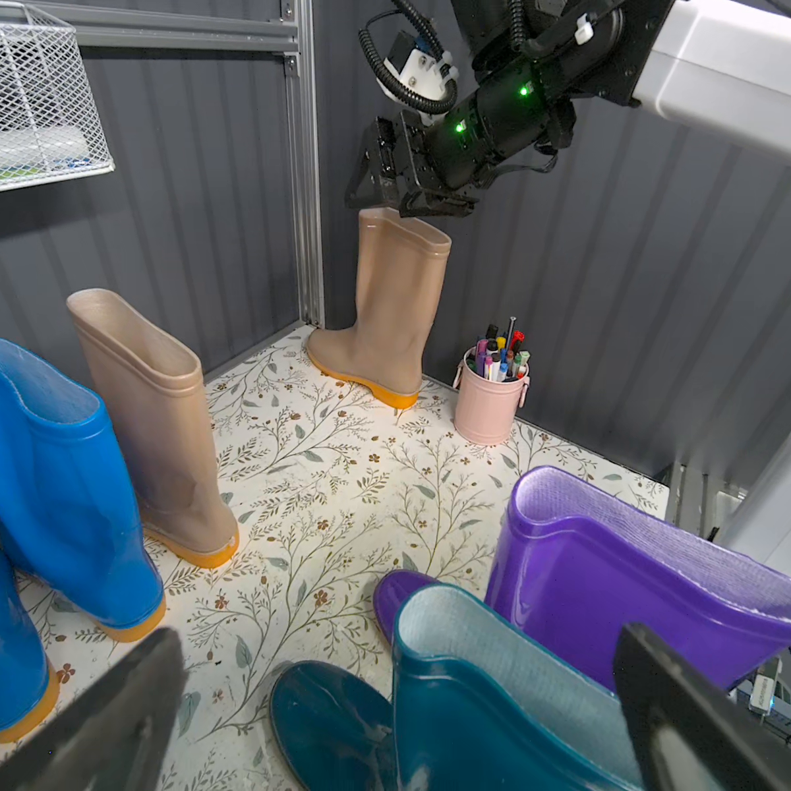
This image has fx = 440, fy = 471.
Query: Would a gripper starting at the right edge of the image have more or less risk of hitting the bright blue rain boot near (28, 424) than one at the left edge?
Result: Less
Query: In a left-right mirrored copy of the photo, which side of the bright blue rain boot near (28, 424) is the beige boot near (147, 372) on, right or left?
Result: Left
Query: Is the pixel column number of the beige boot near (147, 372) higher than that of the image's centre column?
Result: No
